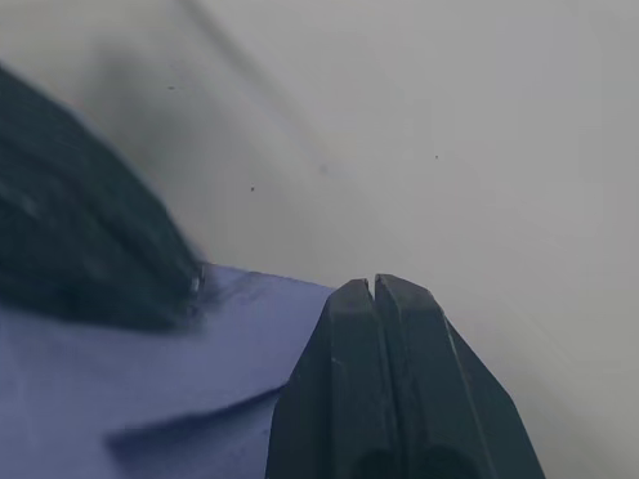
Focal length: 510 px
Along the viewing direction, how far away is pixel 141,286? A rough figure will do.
I'd estimate 0.08 m.
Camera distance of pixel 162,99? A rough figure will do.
About 0.16 m from the camera.
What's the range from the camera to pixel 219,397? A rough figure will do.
Around 0.09 m.
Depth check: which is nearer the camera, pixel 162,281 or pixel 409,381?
Pixel 409,381, I think.
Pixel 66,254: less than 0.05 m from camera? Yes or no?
No.
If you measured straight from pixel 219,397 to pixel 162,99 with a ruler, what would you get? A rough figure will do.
0.10 m
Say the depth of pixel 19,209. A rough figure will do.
The camera is 0.07 m from pixel 19,209.
